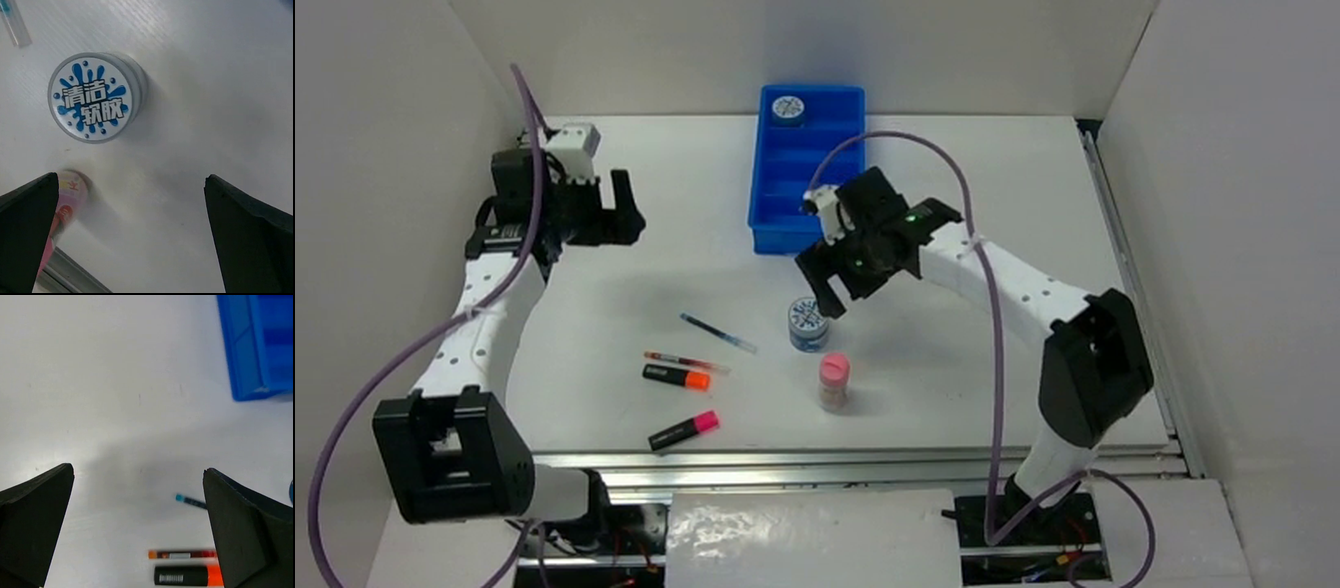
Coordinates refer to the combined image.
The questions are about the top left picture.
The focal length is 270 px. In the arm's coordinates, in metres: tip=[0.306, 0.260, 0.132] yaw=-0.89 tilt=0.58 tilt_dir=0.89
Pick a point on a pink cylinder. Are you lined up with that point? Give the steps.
Pink cylinder: at (67, 194)
Going straight down, the gripper lands at: (151, 129)
Gap right in the image ≈ -0.072 m
Gap up in the image ≈ -0.055 m
Image right, in the arm's axes = (cos(yaw), sin(yaw)) = (cos(-0.89), sin(-0.89)) = (0.629, -0.777)
Image up, in the arm's axes = (-sin(yaw), cos(yaw)) = (0.777, 0.629)
Move = gap right * image right + gap up * image up = -0.072 * (0.629, -0.777) + (-0.055) * (0.777, 0.629) = (-0.088, 0.021) m
Target = tip + move = (0.306, 0.260) + (-0.088, 0.021) = (0.218, 0.281) m
Distance to move = sqrt((-0.088)^2 + 0.021^2) = 0.090 m
Lined up (within 0.02 m)? 0.090 >= 0.02, so no
